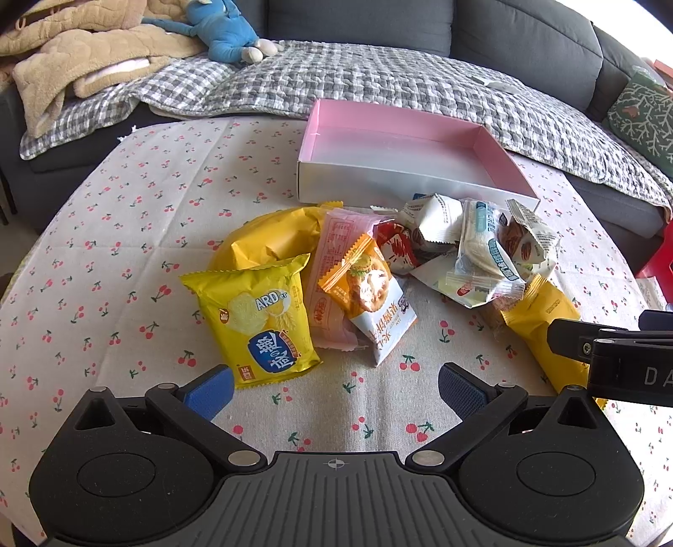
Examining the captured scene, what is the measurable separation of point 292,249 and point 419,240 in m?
0.091

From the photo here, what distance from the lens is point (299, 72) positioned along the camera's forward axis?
1.438ft

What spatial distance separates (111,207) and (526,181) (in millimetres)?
480

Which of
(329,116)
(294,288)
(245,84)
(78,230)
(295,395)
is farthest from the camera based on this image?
(245,84)

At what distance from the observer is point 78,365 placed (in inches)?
6.98

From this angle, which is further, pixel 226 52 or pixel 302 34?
pixel 302 34

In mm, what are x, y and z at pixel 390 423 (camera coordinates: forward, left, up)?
(175, -32, -79)

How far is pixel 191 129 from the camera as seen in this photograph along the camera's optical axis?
0.410 m

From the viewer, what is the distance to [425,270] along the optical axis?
219 millimetres

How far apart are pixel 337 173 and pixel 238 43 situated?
0.624 meters

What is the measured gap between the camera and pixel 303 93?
1.386 feet

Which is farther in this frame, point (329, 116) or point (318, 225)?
point (329, 116)

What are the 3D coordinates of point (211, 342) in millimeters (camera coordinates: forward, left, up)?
(207, 88, -36)

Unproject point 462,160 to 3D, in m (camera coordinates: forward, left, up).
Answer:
(0.388, -0.176, 0.182)

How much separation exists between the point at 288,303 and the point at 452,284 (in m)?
0.107

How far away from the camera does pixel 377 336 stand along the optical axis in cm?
18.3

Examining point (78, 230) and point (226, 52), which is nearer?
point (78, 230)

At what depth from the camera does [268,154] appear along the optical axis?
366 mm

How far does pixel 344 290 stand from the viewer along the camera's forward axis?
0.574 feet

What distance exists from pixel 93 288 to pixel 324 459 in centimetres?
27.4

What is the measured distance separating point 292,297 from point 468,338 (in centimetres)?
13.7

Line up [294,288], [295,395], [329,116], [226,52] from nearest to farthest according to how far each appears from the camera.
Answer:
[294,288]
[295,395]
[329,116]
[226,52]

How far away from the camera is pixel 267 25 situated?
26.42 inches
